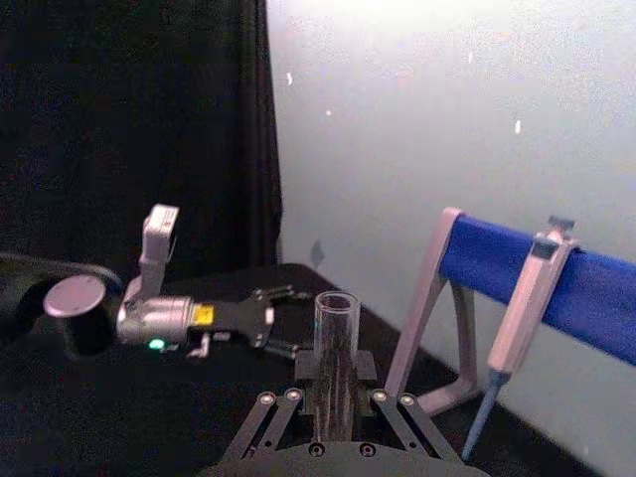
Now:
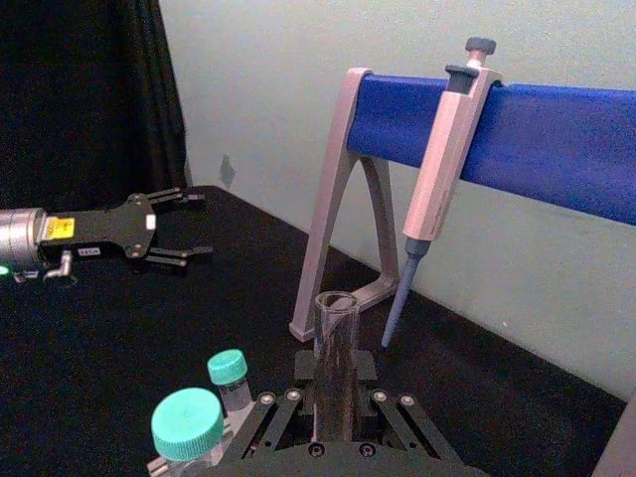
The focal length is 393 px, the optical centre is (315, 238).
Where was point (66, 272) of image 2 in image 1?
[205, 353]
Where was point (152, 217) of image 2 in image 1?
[270, 311]
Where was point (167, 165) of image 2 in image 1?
[263, 241]
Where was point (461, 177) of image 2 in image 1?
[542, 320]
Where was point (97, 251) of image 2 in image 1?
[228, 336]
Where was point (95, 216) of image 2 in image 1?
[229, 307]
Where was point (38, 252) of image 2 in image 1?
[186, 334]
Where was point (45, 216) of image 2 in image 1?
[192, 303]
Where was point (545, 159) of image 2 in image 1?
[618, 323]
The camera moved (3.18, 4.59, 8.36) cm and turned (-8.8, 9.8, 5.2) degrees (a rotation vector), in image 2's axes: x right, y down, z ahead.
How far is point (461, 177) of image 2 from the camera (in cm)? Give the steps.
Match in image 1: (542, 320)
Lens distortion: small
Corrected for the turn = (542, 320) rotated by (8.8, -9.8, -5.2) degrees = (460, 239)
Shift in y = 239 - 177 = 62 px
Pixels from centre = 239 - 238 = 1 px
Depth = (focal length · move down - pixels from centre · move ahead) / shift = (393 · 4.59 - 1 · 8.36) / 62 = (1803.87 - 8.36) / 62 = 1795.51 / 62 = 29.0 cm
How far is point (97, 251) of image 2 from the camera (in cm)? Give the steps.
Match in image 1: (228, 336)
Lens distortion: small
Corrected for the turn = (228, 336) rotated by (8.8, -9.8, -5.2) degrees = (165, 288)
Shift in x = 165 - 97 = 68 px
Pixels from centre = 165 - 315 = -150 px
Depth = (focal length · move right - pixels from centre · move ahead) / shift = (393 · 3.18 - (-150) · 8.36) / 68 = (1249.74 - (-1254)) / 68 = 2503.74 / 68 = 36.8 cm
